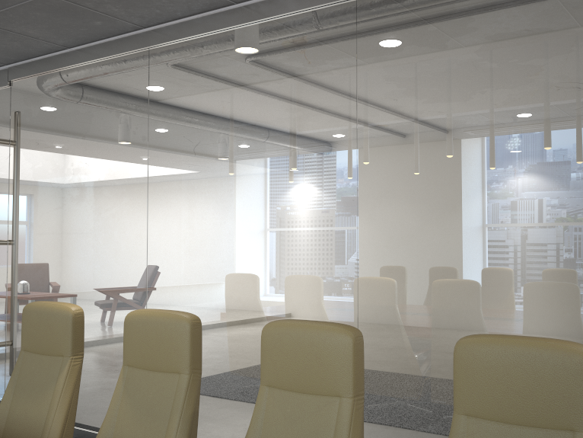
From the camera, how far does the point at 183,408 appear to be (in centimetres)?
282

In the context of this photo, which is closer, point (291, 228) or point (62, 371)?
point (62, 371)

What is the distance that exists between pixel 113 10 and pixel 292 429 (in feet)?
12.7

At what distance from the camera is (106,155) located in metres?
5.94

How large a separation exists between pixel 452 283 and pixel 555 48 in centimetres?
147

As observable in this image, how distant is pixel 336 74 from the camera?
457 centimetres

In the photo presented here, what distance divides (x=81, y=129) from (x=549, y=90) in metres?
4.11

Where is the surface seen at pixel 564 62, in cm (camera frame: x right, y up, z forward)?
(151, 87, 370)

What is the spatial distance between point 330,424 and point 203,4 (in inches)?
143

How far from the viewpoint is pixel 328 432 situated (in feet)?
7.87

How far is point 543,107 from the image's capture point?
3.76 meters

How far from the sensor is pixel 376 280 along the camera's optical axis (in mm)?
4343

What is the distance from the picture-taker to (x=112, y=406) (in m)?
3.04

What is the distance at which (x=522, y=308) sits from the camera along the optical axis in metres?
3.79

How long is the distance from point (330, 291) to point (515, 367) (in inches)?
99.6

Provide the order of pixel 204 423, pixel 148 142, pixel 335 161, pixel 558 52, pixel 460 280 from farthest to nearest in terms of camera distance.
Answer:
pixel 148 142 > pixel 204 423 > pixel 335 161 > pixel 460 280 > pixel 558 52

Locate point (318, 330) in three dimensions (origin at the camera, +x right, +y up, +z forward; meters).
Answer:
(0.10, -0.41, 2.48)

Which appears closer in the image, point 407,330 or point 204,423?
point 407,330

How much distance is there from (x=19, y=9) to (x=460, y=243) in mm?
3752

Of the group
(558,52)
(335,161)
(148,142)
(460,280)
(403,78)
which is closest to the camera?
(558,52)

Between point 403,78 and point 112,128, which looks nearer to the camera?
point 403,78

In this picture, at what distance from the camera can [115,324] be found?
5.79m

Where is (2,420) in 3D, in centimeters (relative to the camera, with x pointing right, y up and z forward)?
(-145, -101, 344)
